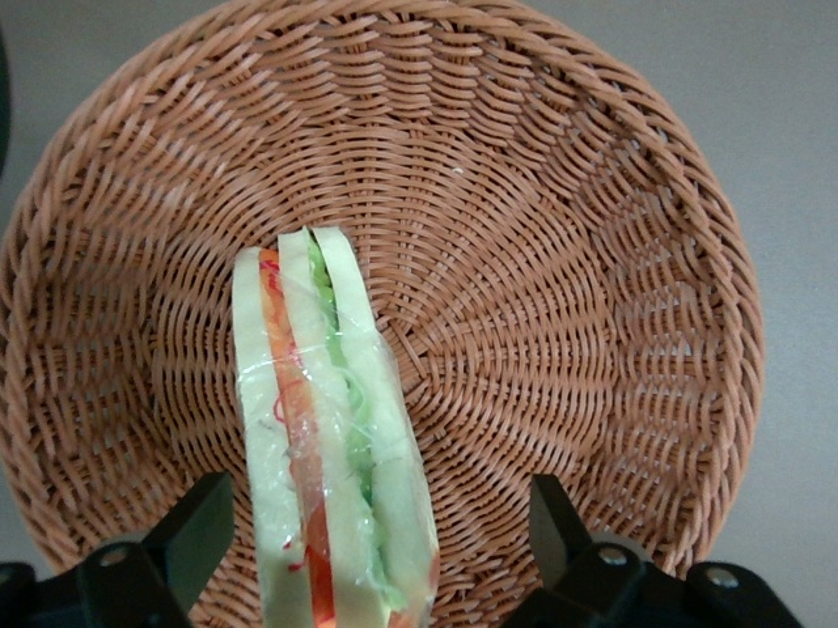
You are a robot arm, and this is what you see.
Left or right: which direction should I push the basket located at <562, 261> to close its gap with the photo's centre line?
Left.

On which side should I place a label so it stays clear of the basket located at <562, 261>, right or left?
Left.

